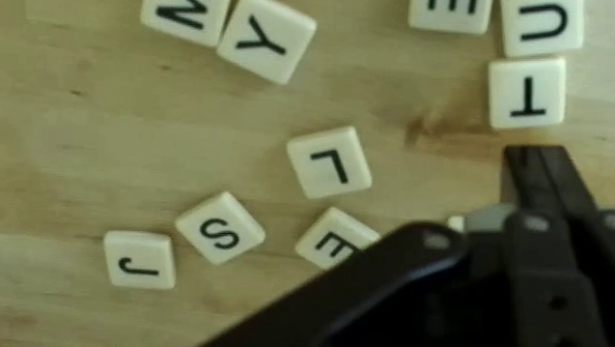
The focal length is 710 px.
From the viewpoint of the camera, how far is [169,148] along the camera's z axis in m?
0.197

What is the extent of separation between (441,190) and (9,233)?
126 mm

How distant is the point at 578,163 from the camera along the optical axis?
0.185m

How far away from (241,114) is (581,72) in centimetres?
8.8

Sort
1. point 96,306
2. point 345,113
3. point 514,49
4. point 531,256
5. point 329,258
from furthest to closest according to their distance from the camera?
point 96,306 → point 329,258 → point 345,113 → point 514,49 → point 531,256

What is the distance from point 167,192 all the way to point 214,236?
0.018 metres

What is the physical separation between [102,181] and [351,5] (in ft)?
0.289

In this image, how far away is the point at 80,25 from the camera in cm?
17.9

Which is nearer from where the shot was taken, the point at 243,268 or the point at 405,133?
the point at 405,133

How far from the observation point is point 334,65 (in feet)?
0.578

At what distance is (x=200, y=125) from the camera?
0.192m

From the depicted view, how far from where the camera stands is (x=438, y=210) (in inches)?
7.86

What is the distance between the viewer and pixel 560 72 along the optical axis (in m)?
0.166

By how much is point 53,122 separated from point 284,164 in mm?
61

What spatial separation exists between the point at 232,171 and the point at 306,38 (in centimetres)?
4.8

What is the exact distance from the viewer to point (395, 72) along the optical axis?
176 mm

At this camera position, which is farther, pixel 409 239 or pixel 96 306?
pixel 96 306

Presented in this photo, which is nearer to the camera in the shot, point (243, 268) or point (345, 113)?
point (345, 113)

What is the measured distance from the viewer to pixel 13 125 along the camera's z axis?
19.8cm

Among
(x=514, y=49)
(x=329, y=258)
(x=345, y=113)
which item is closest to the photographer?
(x=514, y=49)

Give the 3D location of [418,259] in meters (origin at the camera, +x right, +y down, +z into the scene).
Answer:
(0.018, 0.014, 0.114)

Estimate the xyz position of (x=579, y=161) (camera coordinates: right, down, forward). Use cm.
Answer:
(7.4, -0.3, 18.5)

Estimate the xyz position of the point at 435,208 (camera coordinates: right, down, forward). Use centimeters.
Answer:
(3.7, 1.0, 19.9)
